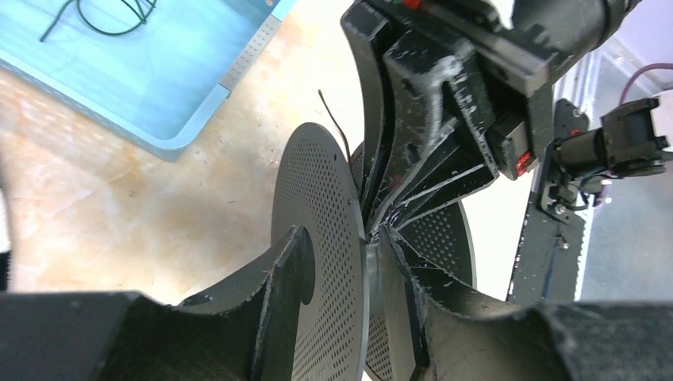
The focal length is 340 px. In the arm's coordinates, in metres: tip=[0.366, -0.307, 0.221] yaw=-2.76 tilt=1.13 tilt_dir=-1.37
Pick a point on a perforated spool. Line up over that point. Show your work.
Perforated spool: at (316, 204)
Where the gripper would land: (267, 253)
Gap right in the image ≈ 0.004 m
Gap up in the image ≈ 0.024 m
Image right, in the arm's axes = (cos(yaw), sin(yaw)) = (cos(-2.76), sin(-2.76)) = (-0.928, -0.372)
Image up, in the arm's axes = (-sin(yaw), cos(yaw)) = (0.372, -0.928)
Move = gap right × image right + gap up × image up = 0.004 × (-0.928, -0.372) + 0.024 × (0.372, -0.928) = (0.005, -0.024) m
Goal = tip + move = (0.366, -0.307) + (0.005, -0.024) = (0.371, -0.331) m
Length of the move = √(0.005² + (-0.024)²) = 0.025 m
Already lined up (within 0.02 m)? 0.025 ≥ 0.02, so no
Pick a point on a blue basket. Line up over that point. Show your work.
Blue basket: at (148, 79)
Where the gripper would land: (267, 253)
Gap right in the image ≈ -0.121 m
Gap up in the image ≈ 0.155 m
Image right, in the arm's axes = (cos(yaw), sin(yaw)) = (cos(-2.76), sin(-2.76)) = (-0.928, -0.372)
Image up, in the arm's axes = (-sin(yaw), cos(yaw)) = (0.372, -0.928)
Move = gap right × image right + gap up × image up = -0.121 × (-0.928, -0.372) + 0.155 × (0.372, -0.928) = (0.170, -0.099) m
Goal = tip + move = (0.366, -0.307) + (0.170, -0.099) = (0.536, -0.406) m
Length of the move = √(0.170² + (-0.099)²) = 0.197 m
Already lined up (within 0.02 m)? 0.197 ≥ 0.02, so no
